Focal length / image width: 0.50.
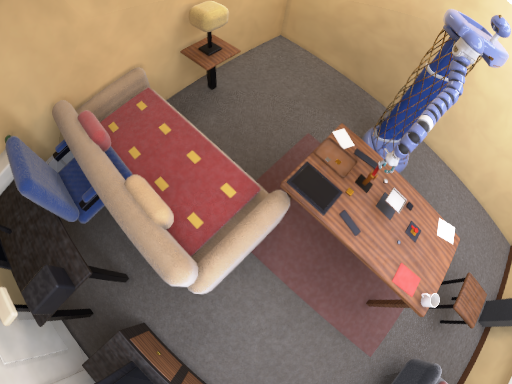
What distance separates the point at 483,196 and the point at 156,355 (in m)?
3.99

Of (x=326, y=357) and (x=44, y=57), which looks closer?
(x=44, y=57)

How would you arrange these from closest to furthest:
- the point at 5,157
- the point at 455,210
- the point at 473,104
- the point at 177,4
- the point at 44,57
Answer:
the point at 44,57 < the point at 5,157 < the point at 177,4 < the point at 473,104 < the point at 455,210

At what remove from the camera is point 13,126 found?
1266 mm

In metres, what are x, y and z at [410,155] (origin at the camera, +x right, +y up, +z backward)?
(1.854, 0.438, -2.638)

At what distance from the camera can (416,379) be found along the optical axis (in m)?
1.27

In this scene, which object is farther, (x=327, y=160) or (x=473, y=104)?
(x=473, y=104)

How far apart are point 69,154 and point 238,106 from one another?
181.3 centimetres

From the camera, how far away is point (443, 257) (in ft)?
4.61

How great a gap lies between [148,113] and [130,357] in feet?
5.95

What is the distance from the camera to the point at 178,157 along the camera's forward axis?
1758 millimetres

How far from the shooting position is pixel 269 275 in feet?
6.62

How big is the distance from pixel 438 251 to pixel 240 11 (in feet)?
9.76

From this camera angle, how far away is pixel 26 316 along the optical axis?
1211mm

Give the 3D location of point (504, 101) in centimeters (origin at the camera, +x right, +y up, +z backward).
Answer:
(250.7, 91.3, -155.8)

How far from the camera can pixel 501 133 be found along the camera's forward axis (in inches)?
70.08

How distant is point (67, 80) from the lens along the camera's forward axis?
4.796ft

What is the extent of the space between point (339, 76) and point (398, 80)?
0.81 metres

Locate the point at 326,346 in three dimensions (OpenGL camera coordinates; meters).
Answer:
(0.597, -1.307, -1.817)

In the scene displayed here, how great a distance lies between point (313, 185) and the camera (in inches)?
58.78

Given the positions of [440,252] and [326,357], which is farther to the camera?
[326,357]

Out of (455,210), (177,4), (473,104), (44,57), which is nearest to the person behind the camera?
(44,57)

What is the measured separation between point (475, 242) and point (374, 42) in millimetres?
2729
